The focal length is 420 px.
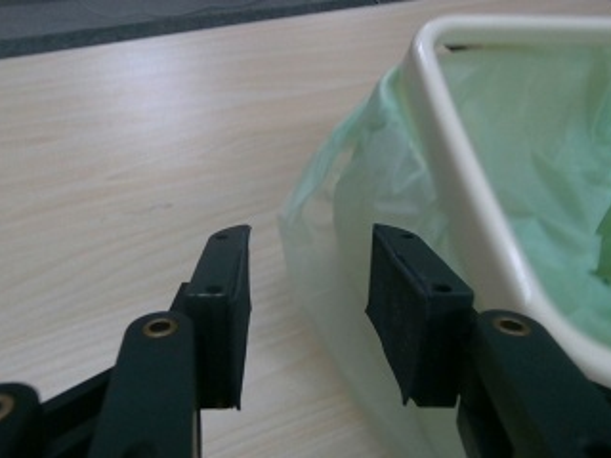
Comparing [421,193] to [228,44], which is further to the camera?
[228,44]

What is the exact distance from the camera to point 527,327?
69mm

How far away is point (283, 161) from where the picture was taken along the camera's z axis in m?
0.341

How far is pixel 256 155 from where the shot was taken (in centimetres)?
34.0

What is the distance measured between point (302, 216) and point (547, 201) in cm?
12.2

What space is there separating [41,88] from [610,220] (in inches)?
17.01

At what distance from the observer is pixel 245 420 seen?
23.4cm

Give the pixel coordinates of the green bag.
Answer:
(333, 258)

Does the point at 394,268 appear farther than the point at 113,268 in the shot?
No

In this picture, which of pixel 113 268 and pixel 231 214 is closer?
pixel 113 268

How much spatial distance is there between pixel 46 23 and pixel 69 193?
4.808 ft

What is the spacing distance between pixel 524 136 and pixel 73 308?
11.08 inches

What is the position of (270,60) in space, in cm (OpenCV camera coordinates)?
(-3.6, -16.8, 40.9)

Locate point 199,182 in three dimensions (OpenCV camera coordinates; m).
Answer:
(-0.083, -0.036, 0.318)

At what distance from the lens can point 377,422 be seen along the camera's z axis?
9.66 inches

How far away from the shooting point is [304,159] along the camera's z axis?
13.58 inches

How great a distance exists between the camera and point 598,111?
22.7 cm

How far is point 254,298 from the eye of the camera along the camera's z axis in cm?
27.4
